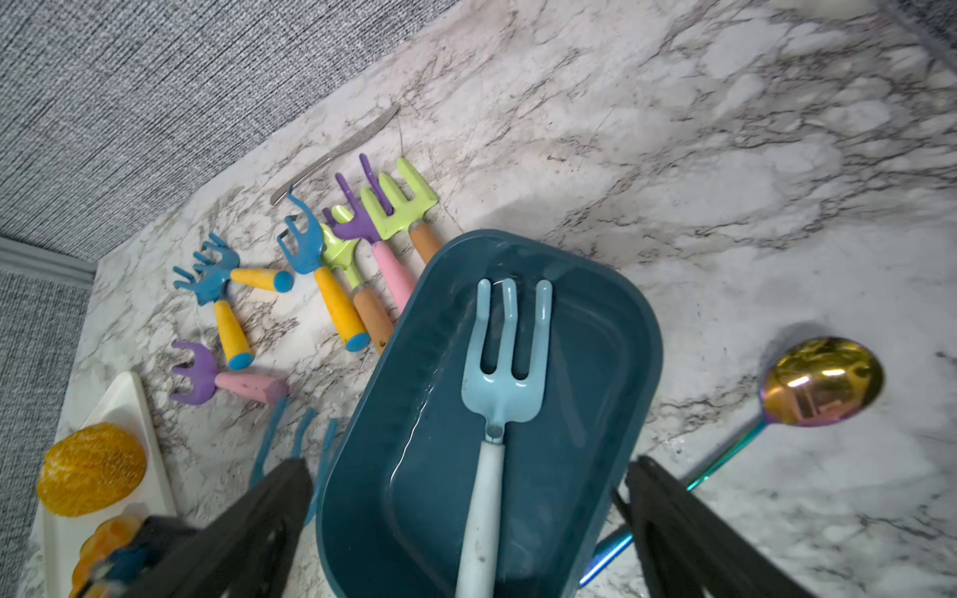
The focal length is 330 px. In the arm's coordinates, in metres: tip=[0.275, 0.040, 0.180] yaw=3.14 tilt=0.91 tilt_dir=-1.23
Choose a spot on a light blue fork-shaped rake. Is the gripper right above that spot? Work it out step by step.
Light blue fork-shaped rake: pixel (505, 373)
Going straight down, the gripper lands at: (564, 452)
Error right in the image ~ -0.038 m
Error up in the image ~ 0.053 m
Image right, in the arm's axes = (cos(yaw), sin(yaw)) = (cos(3.14), sin(3.14)) = (-1.000, 0.002)
Image up, in the arm's axes = (-sin(yaw), cos(yaw)) = (-0.002, -1.000)
Move = error right * image right + error up * image up = -0.038 * (-1.000, 0.002) + 0.053 * (-0.002, -1.000) = (0.038, -0.053) m
New position = tip + move = (0.275, 0.040) + (0.038, -0.053) = (0.313, -0.013) m
Length of the move = sqrt(0.038**2 + (-0.053)**2) = 0.065 m
Lined up (within 0.02 m)? 0.065 >= 0.02, so no
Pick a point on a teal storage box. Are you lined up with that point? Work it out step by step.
Teal storage box: pixel (594, 362)
Going straight down, the gripper lands at: (564, 452)
Error right in the image ~ 0.028 m
Error up in the image ~ 0.058 m
Image right, in the arm's axes = (cos(yaw), sin(yaw)) = (cos(3.14), sin(3.14)) = (-1.000, 0.002)
Image up, in the arm's axes = (-sin(yaw), cos(yaw)) = (-0.002, -1.000)
Move = error right * image right + error up * image up = 0.028 * (-1.000, 0.002) + 0.058 * (-0.002, -1.000) = (-0.028, -0.058) m
New position = tip + move = (0.275, 0.040) + (-0.028, -0.058) = (0.247, -0.018) m
Length of the move = sqrt((-0.028)**2 + (-0.058)**2) = 0.064 m
Lined up (within 0.02 m)? 0.064 >= 0.02, so no
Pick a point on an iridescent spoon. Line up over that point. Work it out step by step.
Iridescent spoon: pixel (824, 383)
Going straight down, the gripper lands at: (564, 452)
Error right in the image ~ 0.142 m
Error up in the image ~ 0.035 m
Image right, in the arm's axes = (cos(yaw), sin(yaw)) = (cos(3.14), sin(3.14)) = (-1.000, 0.002)
Image up, in the arm's axes = (-sin(yaw), cos(yaw)) = (-0.002, -1.000)
Move = error right * image right + error up * image up = 0.142 * (-1.000, 0.002) + 0.035 * (-0.002, -1.000) = (-0.142, -0.035) m
New position = tip + move = (0.275, 0.040) + (-0.142, -0.035) = (0.133, 0.005) m
Length of the move = sqrt((-0.142)**2 + (-0.035)**2) = 0.146 m
Lined up already (within 0.02 m)? 0.146 >= 0.02, so no
